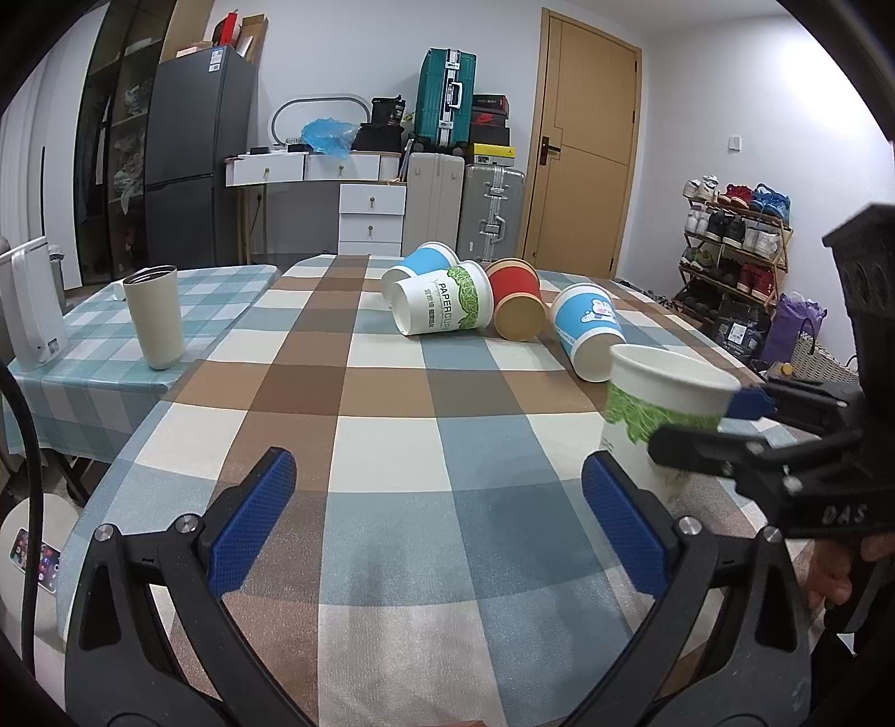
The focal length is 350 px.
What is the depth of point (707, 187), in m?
1.635
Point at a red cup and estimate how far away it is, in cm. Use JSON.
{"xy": [520, 314], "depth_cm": 37.9}
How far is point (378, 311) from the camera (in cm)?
43.8
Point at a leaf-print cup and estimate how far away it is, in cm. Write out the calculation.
Position in the image: (452, 298)
Edge pixels: (439, 270), (445, 330)
Size in pixels = √((445 − 439)² + (330 − 270)²) = 60 px
Physical size ≈ 6.6 cm
Distance from the camera = focal length × physical size / size in pixels = 350 × 6.6 / 60 = 38.5 cm
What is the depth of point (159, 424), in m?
0.198
